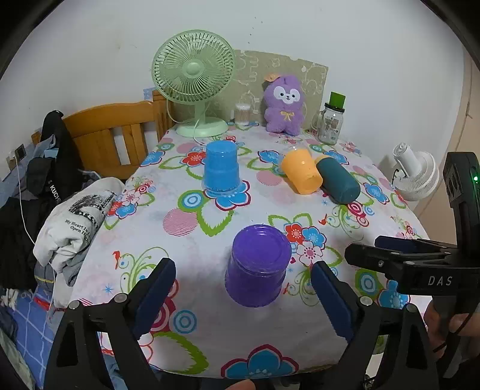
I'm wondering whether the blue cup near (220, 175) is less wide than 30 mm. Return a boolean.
false
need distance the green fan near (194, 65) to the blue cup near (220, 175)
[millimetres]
299 mm
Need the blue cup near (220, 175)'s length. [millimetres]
93 mm
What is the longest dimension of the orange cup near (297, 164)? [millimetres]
92 mm
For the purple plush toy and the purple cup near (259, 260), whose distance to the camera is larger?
the purple plush toy
